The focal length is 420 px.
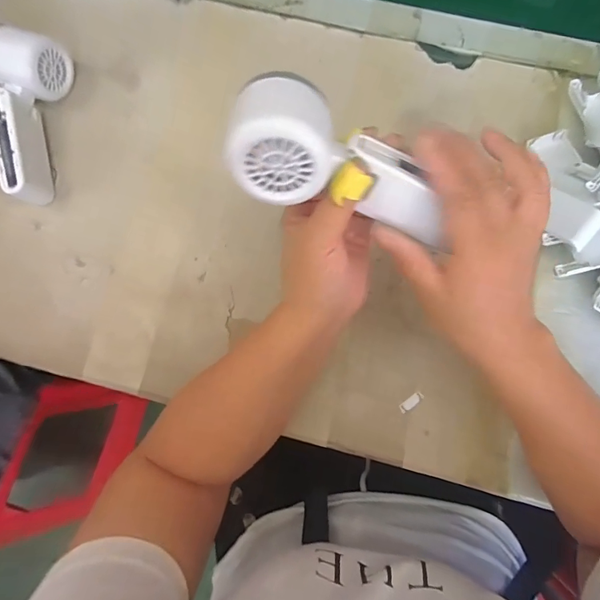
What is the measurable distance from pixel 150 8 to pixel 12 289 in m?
0.316

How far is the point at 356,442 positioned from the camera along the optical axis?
0.371m

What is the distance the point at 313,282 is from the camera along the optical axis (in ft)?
0.889

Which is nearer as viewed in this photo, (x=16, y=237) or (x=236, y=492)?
(x=16, y=237)

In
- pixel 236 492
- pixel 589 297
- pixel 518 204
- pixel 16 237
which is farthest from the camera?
pixel 236 492

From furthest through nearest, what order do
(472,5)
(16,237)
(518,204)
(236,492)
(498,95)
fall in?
(472,5), (236,492), (16,237), (498,95), (518,204)

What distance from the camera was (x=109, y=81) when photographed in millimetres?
442

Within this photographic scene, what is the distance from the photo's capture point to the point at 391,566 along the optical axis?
0.284 meters

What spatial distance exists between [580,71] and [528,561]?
1.688 feet

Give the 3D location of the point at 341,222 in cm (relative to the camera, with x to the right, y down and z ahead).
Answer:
(2.7, -4.7, 25.0)

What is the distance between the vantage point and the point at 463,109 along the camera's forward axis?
0.388 m

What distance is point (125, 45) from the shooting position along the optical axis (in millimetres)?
441

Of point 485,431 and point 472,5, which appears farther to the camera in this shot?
point 472,5

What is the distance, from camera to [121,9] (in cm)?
44.8

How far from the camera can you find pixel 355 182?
23.3cm

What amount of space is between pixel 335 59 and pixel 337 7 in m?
0.067

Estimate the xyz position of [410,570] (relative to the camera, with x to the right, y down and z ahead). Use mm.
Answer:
(75, 178, 280)

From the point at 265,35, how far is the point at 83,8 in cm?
20.2

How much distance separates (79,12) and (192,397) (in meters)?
0.427

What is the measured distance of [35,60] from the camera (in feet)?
1.323

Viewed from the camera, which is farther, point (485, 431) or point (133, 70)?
point (133, 70)

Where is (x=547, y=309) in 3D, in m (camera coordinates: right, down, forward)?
(0.226, 0.008, 0.356)

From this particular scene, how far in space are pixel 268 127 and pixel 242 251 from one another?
19.4 centimetres
